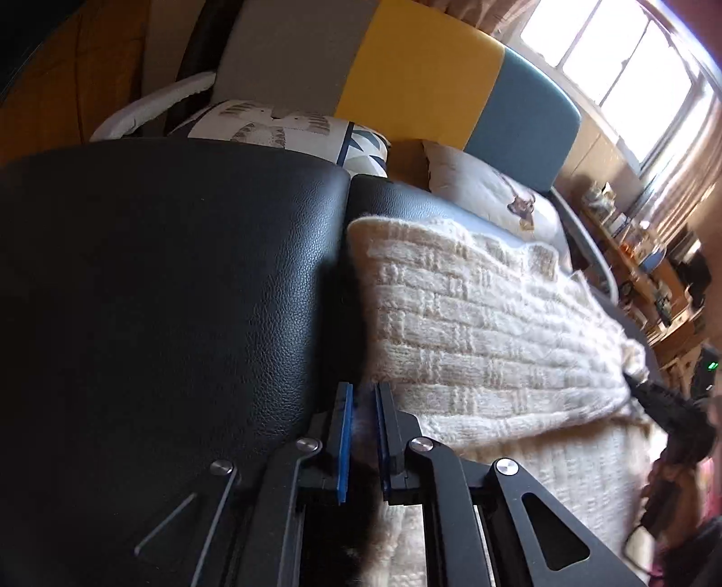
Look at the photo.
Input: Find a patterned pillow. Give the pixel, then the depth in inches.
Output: 289,131, 17 inches
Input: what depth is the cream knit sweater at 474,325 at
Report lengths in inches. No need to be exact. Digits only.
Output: 6
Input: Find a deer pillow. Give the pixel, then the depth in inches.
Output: 488,190, 23 inches
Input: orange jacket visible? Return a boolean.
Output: False
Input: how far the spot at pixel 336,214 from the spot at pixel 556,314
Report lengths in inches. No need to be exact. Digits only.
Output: 8
